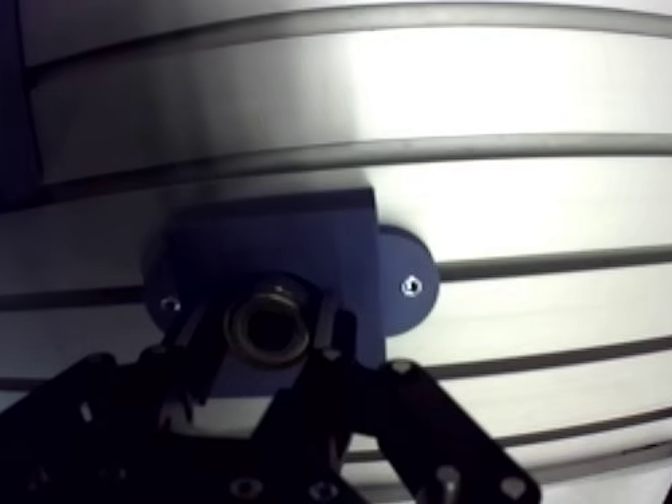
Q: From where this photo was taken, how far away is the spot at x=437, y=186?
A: 19.0cm.
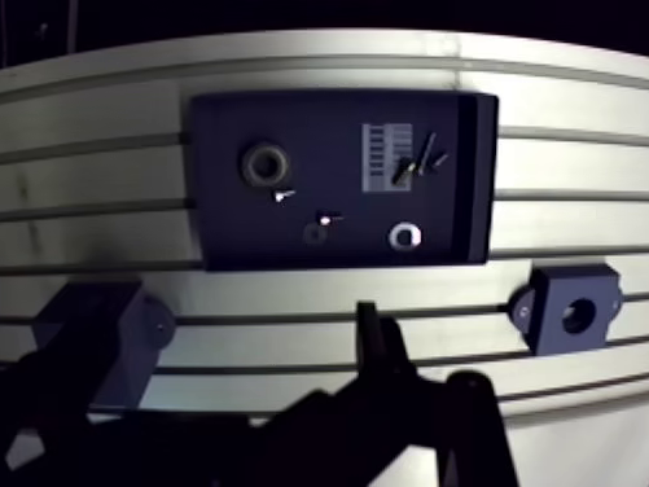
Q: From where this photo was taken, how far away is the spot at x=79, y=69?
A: 32.4cm.
